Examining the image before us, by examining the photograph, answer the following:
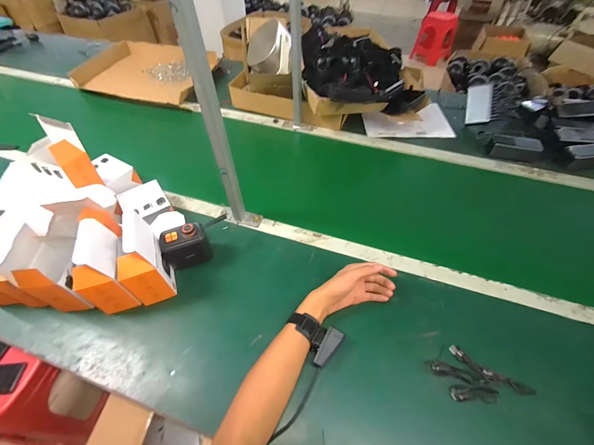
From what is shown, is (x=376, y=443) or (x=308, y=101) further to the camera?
(x=308, y=101)

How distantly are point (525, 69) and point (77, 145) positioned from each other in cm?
217.8

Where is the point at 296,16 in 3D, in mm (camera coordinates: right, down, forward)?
(-1, -520, 694)

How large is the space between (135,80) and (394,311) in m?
1.29

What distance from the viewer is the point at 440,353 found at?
1.618 feet

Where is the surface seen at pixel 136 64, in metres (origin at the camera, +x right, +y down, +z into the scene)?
(-0.694, -0.686, 1.191)

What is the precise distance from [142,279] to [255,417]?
0.965 feet

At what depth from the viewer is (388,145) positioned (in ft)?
2.87

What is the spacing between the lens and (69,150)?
55.9 centimetres

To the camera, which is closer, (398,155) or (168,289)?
(168,289)

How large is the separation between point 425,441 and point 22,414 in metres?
0.97

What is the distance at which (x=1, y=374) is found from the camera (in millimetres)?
1195

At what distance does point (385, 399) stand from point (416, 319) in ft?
0.52

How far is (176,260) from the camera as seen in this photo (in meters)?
0.59

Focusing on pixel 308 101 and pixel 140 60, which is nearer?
pixel 308 101

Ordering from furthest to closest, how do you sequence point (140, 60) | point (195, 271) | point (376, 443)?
1. point (140, 60)
2. point (195, 271)
3. point (376, 443)

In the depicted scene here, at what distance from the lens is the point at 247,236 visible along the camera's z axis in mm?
654

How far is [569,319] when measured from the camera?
1.733 feet

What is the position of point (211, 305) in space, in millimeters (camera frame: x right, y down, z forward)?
(-181, 175, 579)

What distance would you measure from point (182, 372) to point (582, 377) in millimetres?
674

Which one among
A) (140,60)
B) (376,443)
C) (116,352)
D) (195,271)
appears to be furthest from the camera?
(140,60)

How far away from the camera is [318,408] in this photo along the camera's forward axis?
448 mm

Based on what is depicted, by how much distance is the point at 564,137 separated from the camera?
77.9cm
